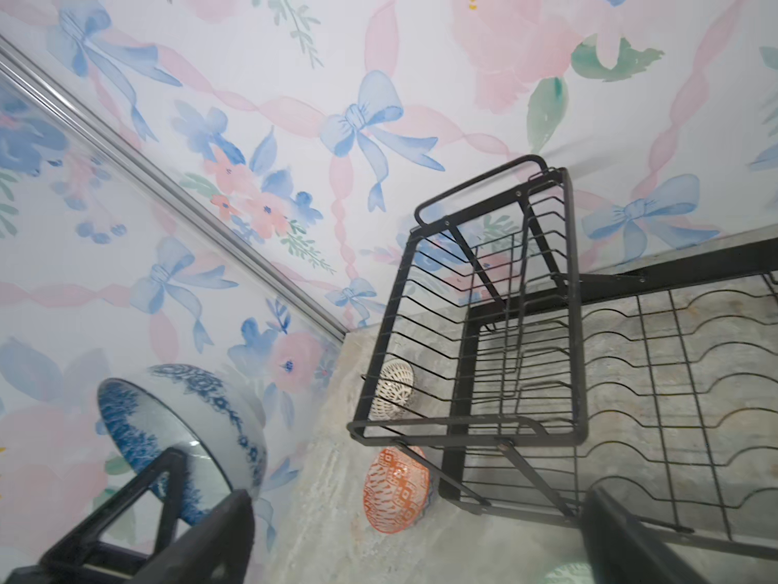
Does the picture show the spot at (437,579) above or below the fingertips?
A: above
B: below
B: below
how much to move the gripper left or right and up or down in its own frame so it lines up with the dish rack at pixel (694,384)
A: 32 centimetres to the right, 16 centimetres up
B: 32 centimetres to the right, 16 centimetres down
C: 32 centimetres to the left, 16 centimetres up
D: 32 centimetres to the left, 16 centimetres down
B: 32 centimetres to the right, 16 centimetres down
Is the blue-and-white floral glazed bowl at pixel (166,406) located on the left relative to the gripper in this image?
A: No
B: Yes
B: Yes
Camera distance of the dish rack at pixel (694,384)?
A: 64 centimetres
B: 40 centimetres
B: 40 centimetres
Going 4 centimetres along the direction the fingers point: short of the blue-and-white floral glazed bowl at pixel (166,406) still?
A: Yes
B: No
A: Yes
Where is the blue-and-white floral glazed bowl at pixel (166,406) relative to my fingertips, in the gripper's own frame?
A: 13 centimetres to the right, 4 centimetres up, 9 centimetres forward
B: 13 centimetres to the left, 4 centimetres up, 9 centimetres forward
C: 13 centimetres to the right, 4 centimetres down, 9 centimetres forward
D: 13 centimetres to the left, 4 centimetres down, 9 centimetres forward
D: 13 centimetres to the left, 4 centimetres down, 9 centimetres forward
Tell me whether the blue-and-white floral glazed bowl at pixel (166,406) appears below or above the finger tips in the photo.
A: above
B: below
A: above
